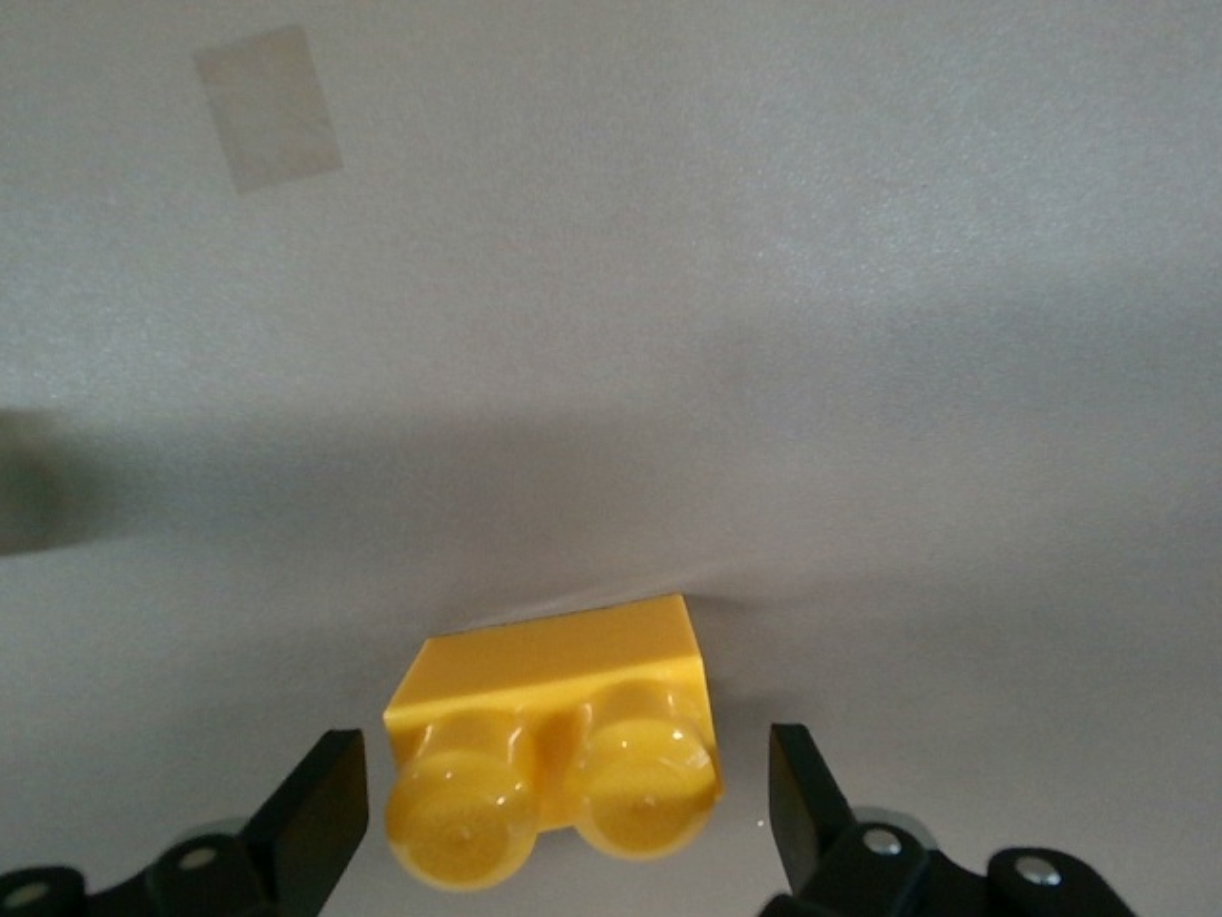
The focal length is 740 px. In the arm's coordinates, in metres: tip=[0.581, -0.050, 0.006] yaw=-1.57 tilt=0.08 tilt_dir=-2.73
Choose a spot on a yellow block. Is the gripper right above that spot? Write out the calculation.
Yellow block: pixel (556, 734)
Spot straight below the gripper: (570, 746)
Gap right in the image: about -0.002 m
Gap up in the image: about 0.014 m
Image right, in the arm's axes = (cos(yaw), sin(yaw)) = (cos(-1.57), sin(-1.57)) = (0.001, -1.000)
Image up, in the arm's axes = (-sin(yaw), cos(yaw)) = (1.000, 0.001)
Move = gap right * image right + gap up * image up = -0.002 * (0.001, -1.000) + 0.014 * (1.000, 0.001) = (0.014, 0.002) m
New position = tip + move = (0.581, -0.050) + (0.014, 0.002) = (0.595, -0.048) m
Length of the move = sqrt(0.014^2 + 0.002^2) = 0.014 m
Lined up (within 0.02 m)? 0.014 < 0.02, so yes
